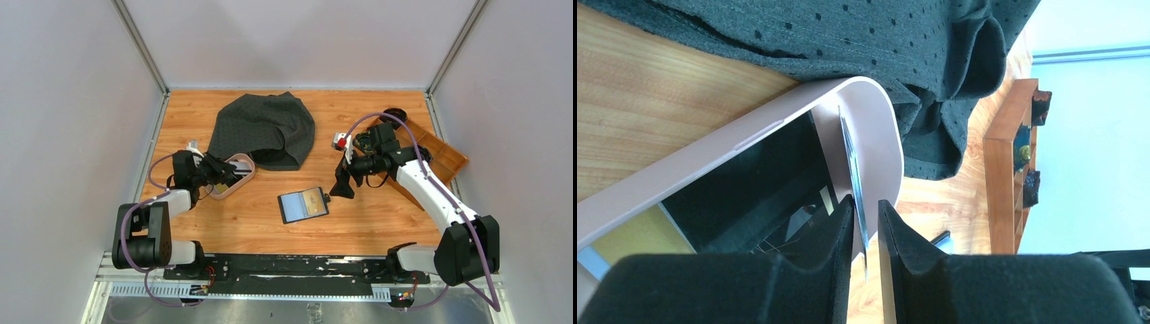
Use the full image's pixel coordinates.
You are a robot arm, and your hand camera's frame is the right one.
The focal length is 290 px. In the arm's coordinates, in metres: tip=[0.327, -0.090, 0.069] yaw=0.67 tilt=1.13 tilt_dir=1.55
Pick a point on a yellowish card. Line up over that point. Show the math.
Yellowish card: at (637, 238)
Spot straight below the gripper: (809, 190)
Gap right in the picture ≈ -0.083 m
Gap up in the picture ≈ -0.008 m
Picture right, in the arm's axes = (cos(yaw), sin(yaw)) = (cos(0.67), sin(0.67)) = (0.784, 0.621)
Picture up, in the arm's axes = (-sin(yaw), cos(yaw)) = (-0.621, 0.784)
Move = gap right × picture right + gap up × picture up = -0.083 × (0.784, 0.621) + (-0.008) × (-0.621, 0.784) = (-0.060, -0.058) m
Target = tip + move = (0.327, -0.090) + (-0.060, -0.058) = (0.267, -0.148) m
Length of the move = √((-0.060)² + (-0.058)²) = 0.083 m
Lined up before moving (within 0.02 m)? 0.083 ≥ 0.02, so no
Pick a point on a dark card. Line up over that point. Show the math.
Dark card: at (752, 182)
Spot straight below the gripper: (809, 190)
Gap right in the picture ≈ -0.037 m
Gap up in the picture ≈ 0.009 m
Picture right, in the arm's axes = (cos(yaw), sin(yaw)) = (cos(0.67), sin(0.67)) = (0.784, 0.621)
Picture up, in the arm's axes = (-sin(yaw), cos(yaw)) = (-0.621, 0.784)
Move = gap right × picture right + gap up × picture up = -0.037 × (0.784, 0.621) + 0.009 × (-0.621, 0.784) = (-0.035, -0.016) m
Target = tip + move = (0.327, -0.090) + (-0.035, -0.016) = (0.292, -0.106) m
Length of the move = √((-0.035)² + (-0.016)²) = 0.038 m
Lined up before moving (within 0.02 m)? 0.038 ≥ 0.02, so no
